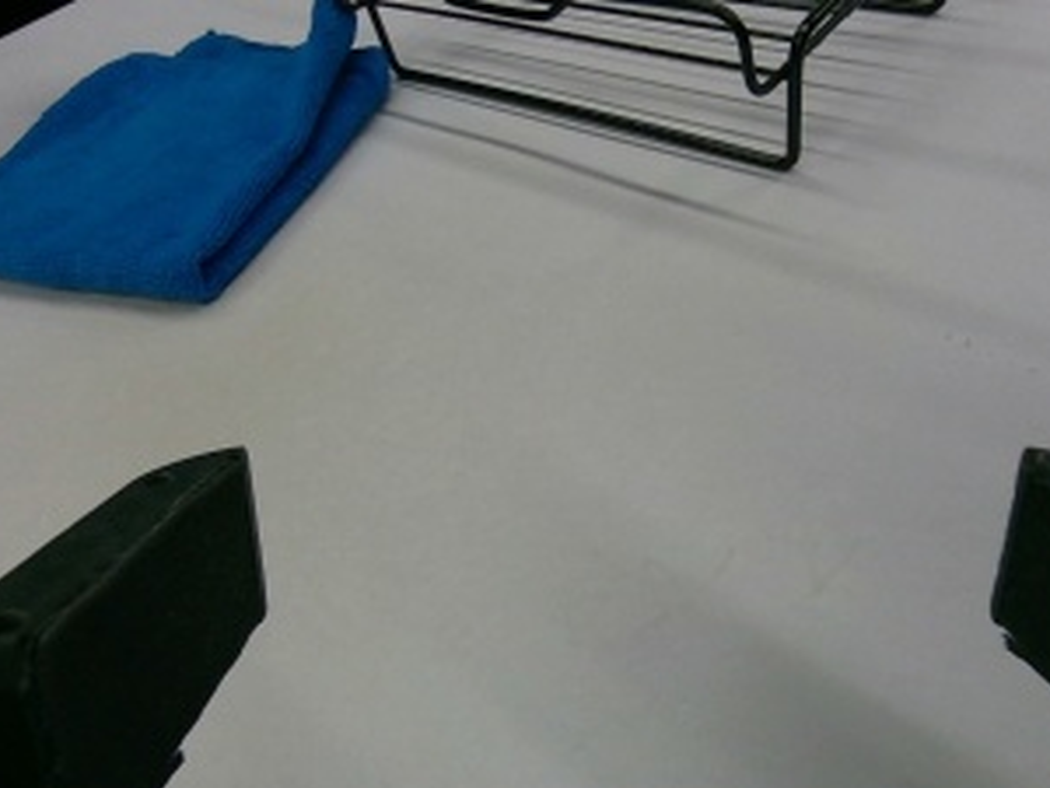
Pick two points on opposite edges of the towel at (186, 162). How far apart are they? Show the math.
Physical size ≈ 16.1 cm
Opposite edges: (22, 283), (352, 40)
Apparent size = √((352 - 22)² + (283 - 40)²) = 410 px
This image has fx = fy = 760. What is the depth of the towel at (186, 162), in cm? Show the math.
Distance = focal length · physical size / apparent size = 760 · 16.1 / 410 = 29.8 cm
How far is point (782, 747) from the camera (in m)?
0.132
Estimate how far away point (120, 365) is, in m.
0.245
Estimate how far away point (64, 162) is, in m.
0.331
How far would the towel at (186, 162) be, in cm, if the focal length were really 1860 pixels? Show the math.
Distance = focal length · physical size / apparent size = 1860 · 16.1 / 410 = 73.0 cm
